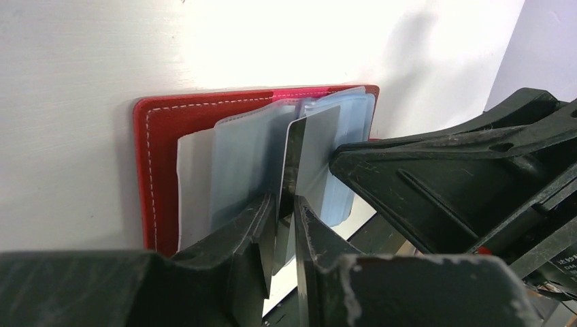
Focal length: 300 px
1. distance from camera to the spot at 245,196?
Its depth is about 13.7 centimetres.
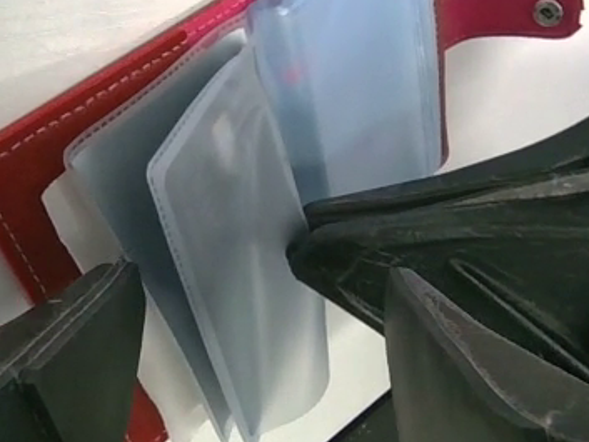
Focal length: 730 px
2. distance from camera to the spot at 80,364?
Its depth is about 10.6 centimetres.
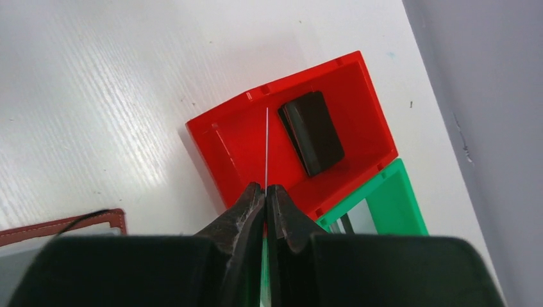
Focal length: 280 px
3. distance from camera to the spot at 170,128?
Its depth is about 25.7 centimetres.
